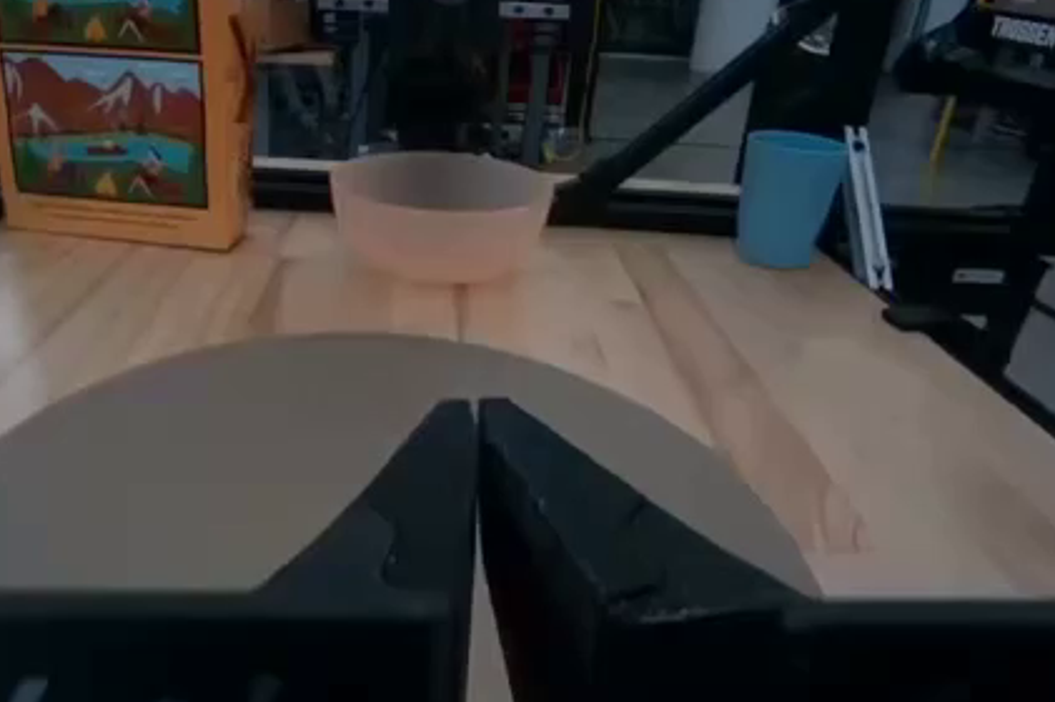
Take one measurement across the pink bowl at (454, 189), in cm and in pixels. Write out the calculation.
Physical size ≈ 15.2 cm
Opposite edges: (339, 218), (545, 218)
Size in the image = 545 - 339 = 206 px
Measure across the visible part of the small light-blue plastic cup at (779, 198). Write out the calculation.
Physical size ≈ 6.9 cm
Opposite edges: (743, 195), (830, 204)
Size in the image = √((830 - 743)² + (204 - 195)²) = 87 px
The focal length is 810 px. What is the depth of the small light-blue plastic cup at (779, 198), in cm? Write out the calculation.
Depth = focal length · physical size / size in the image = 810 · 6.9 / 87 = 64.2 cm
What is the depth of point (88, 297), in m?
0.57
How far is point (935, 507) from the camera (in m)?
0.40
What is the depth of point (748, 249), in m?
0.71
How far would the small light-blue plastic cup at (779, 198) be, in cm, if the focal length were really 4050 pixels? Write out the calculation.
Depth = focal length · physical size / size in the image = 4050 · 6.9 / 87 = 321.2 cm
